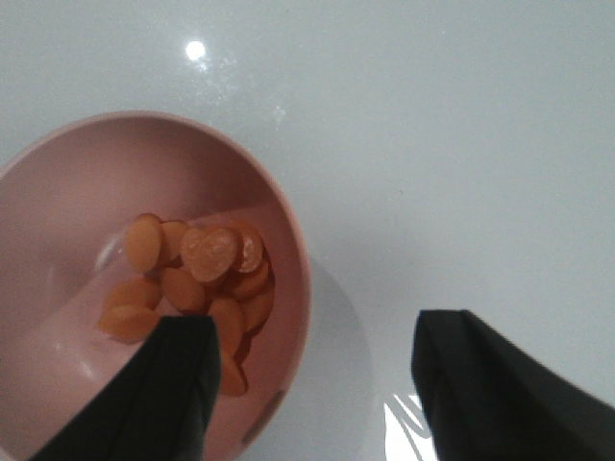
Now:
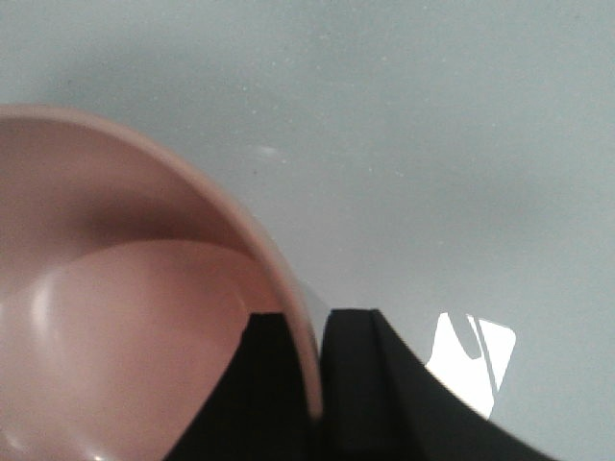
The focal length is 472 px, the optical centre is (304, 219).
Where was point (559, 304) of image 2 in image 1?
[335, 189]
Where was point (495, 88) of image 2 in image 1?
[252, 64]
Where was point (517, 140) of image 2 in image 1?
[275, 91]
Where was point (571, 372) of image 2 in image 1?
[357, 234]
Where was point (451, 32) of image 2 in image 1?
[215, 37]
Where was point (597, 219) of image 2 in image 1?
[339, 126]
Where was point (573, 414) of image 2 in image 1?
[369, 264]
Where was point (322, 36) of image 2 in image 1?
[131, 59]
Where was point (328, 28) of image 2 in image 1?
[133, 53]
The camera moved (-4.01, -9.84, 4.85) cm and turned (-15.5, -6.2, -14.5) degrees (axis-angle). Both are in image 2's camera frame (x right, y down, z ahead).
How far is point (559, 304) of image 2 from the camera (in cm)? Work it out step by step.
Same point in image 1: (335, 189)
Lens distortion: small
With the camera's turn undone = (335, 189) rotated by (15.5, 6.2, 14.5) degrees = (414, 71)
Parallax in y = 71 − 304 = -233 px
Pixels from centre = 71 − 219 = -148 px
Depth = (focal length × move down − pixels from centre × move ahead) ÷ parallax = (472 × (-9.84) − (-148) × 4.85) ÷ (-233) = (-4644.48 − (-717.8)) ÷ (-233) = -3926.68 ÷ (-233) = 16.9 cm
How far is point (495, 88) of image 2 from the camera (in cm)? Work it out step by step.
Same point in image 1: (252, 64)
Lens distortion: small
With the camera's turn undone = (252, 64) rotated by (15.5, 6.2, 14.5) degrees = (363, -97)
Parallax in y = -97 − 88 = -185 px
Pixels from centre = -97 − 219 = -316 px
Depth = (focal length × move down − pixels from centre × move ahead) ÷ parallax = (472 × (-9.84) − (-316) × 4.85) ÷ (-185) = (-4644.48 − (-1532.6)) ÷ (-185) = -3111.88 ÷ (-185) = 16.8 cm
